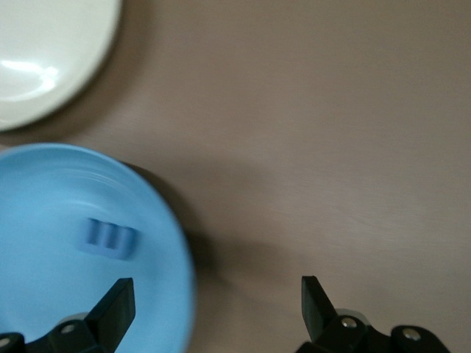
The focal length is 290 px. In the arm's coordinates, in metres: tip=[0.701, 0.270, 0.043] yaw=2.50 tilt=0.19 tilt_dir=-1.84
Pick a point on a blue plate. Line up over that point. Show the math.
Blue plate: at (61, 190)
Going straight down, the gripper lands at: (225, 263)
Offset right in the picture ~ -0.120 m
Offset up in the picture ~ 0.054 m
Picture right, in the arm's axes = (cos(yaw), sin(yaw)) = (cos(2.50), sin(2.50)) = (-0.801, 0.598)
Picture up, in the arm's axes = (-sin(yaw), cos(yaw)) = (-0.598, -0.801)
Move = offset right * picture right + offset up * picture up = -0.120 * (-0.801, 0.598) + 0.054 * (-0.598, -0.801) = (0.064, -0.115) m
New position = tip + move = (0.701, 0.270) + (0.064, -0.115) = (0.765, 0.155) m
Distance to move = sqrt(0.064**2 + (-0.115)**2) = 0.132 m
Already lined up (within 0.02 m)? 0.132 >= 0.02, so no
